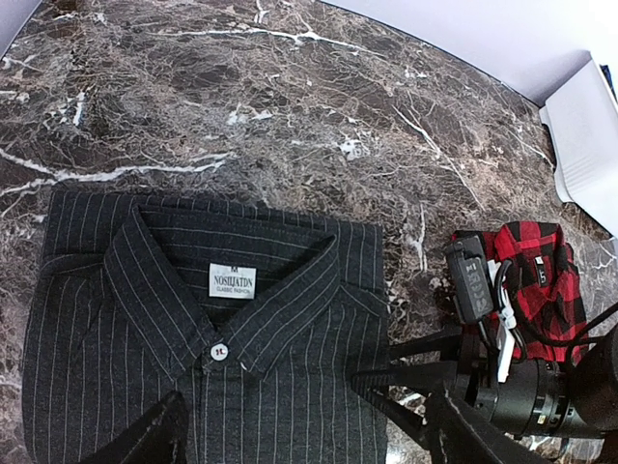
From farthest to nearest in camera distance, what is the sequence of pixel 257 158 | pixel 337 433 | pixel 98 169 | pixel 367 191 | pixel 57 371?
pixel 367 191 → pixel 257 158 → pixel 98 169 → pixel 337 433 → pixel 57 371

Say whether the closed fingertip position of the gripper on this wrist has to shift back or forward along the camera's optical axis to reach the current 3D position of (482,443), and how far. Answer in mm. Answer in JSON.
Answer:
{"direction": "back", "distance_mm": 35}

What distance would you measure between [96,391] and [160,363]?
0.054m

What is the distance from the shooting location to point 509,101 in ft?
1.559

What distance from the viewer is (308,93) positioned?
324 mm

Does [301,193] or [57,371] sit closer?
[57,371]

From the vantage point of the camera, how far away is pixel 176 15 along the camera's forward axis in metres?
0.303

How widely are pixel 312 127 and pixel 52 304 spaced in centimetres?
27.1

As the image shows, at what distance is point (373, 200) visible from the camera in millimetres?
311

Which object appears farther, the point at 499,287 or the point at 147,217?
the point at 147,217

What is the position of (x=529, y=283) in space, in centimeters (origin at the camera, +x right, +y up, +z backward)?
(25.9, -5.7, -31.1)

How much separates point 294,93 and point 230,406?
28.7 centimetres

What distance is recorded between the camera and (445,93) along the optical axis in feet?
1.338

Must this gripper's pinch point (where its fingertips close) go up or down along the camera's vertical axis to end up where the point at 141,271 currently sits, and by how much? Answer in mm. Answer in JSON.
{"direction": "up", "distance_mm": 30}

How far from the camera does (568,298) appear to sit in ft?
1.096

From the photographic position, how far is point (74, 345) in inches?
7.03

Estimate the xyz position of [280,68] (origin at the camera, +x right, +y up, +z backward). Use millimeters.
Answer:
(-22, 176, -323)

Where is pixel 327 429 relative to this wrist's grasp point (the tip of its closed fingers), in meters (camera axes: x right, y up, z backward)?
(0.017, -0.086, -0.116)

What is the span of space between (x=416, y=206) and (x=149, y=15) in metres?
0.365

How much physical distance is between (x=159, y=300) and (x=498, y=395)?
228 millimetres

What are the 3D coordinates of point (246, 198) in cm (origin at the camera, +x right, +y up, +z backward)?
(-4.5, 2.9, -27.1)

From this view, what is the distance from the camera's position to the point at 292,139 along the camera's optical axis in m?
0.301

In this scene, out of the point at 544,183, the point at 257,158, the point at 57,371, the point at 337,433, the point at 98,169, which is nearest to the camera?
the point at 57,371

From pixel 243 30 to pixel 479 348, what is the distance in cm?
38.5

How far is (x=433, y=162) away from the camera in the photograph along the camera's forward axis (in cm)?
35.5

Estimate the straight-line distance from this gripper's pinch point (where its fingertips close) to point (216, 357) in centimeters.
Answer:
12.4
